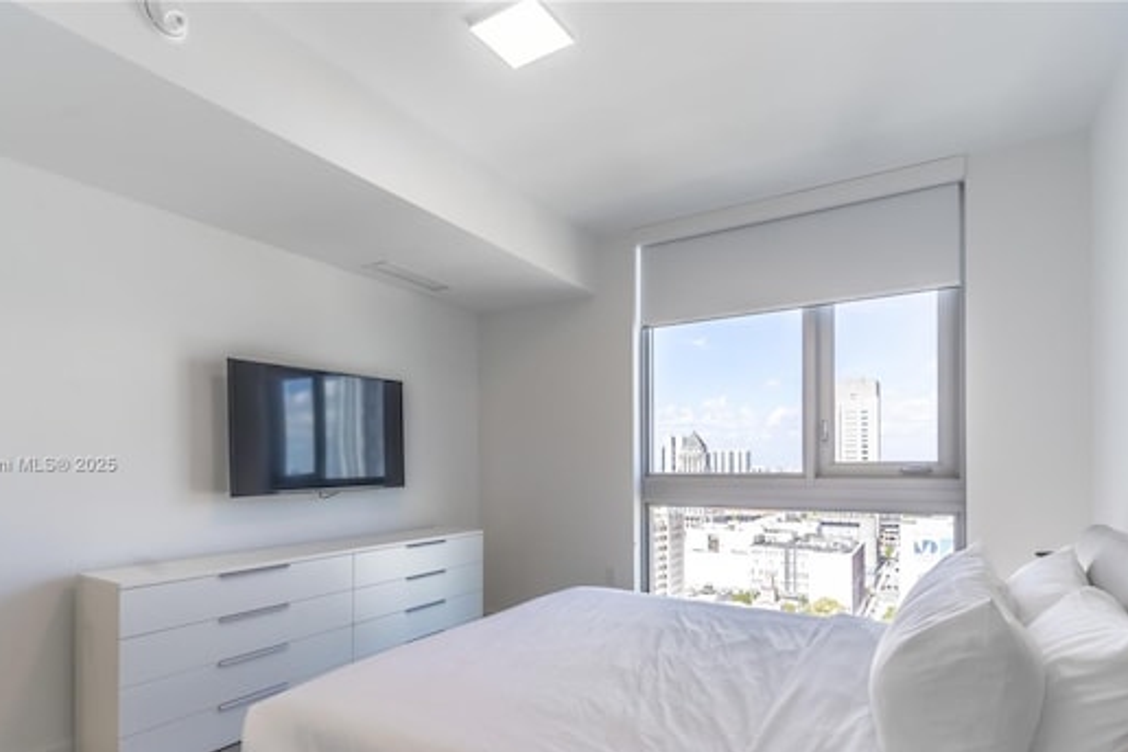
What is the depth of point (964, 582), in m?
1.506
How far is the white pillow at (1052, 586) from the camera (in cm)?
155.6
